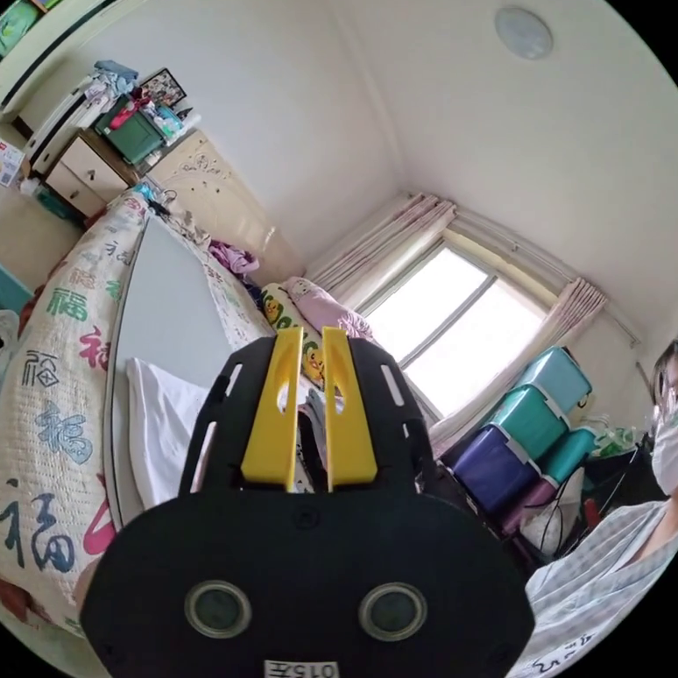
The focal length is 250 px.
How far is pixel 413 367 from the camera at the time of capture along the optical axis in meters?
2.755

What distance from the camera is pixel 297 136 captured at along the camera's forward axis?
7.204ft

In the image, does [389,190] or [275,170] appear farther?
[389,190]

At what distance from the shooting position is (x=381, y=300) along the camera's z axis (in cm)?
325.6

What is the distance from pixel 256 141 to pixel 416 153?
7.059ft

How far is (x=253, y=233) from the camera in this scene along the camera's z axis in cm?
263.6

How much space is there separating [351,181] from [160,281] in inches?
120.37

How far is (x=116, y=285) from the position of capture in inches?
22.59

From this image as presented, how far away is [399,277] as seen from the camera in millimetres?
3263

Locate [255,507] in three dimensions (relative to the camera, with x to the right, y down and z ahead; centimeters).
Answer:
(-1.9, 4.0, 4.8)

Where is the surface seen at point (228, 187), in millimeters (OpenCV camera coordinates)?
(-1147, -1611, 2126)

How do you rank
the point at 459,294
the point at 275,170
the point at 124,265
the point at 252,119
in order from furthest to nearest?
1. the point at 459,294
2. the point at 275,170
3. the point at 252,119
4. the point at 124,265

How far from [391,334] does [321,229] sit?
1749 mm

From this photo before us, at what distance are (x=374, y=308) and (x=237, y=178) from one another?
231.4cm

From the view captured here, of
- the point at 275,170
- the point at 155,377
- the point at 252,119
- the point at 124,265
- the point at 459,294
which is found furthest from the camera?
the point at 459,294

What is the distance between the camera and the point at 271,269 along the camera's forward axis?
304.9cm

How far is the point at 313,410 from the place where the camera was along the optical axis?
1.038 meters

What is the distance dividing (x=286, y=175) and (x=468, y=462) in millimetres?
3273

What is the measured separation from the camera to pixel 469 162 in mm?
2235

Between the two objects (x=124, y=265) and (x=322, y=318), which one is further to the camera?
(x=322, y=318)

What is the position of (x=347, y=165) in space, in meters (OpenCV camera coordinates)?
(0.162, -2.296, 2.784)

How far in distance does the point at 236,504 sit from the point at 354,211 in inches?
151.52

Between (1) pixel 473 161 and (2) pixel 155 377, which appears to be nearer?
(2) pixel 155 377
